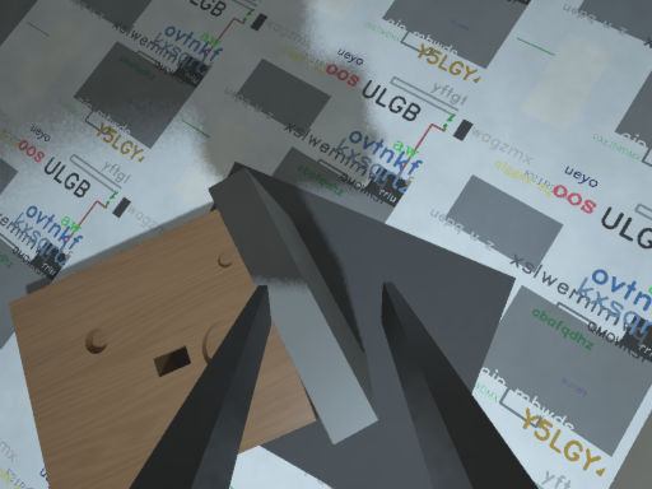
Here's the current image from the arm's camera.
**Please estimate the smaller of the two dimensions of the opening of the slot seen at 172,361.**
about 15 millimeters

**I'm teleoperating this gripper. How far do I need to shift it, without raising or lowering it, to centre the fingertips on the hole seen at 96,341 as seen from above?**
about 199 millimeters

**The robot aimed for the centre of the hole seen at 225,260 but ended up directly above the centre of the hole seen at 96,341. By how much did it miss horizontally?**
about 122 millimeters

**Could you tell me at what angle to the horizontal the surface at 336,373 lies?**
about 0°

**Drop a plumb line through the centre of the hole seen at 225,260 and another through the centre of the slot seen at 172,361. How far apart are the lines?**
about 87 millimeters

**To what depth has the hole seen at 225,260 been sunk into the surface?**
about 4 millimeters

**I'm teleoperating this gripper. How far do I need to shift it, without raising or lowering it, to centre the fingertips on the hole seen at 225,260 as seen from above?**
about 96 millimeters

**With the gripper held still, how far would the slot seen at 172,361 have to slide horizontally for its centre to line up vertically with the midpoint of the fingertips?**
about 140 millimeters

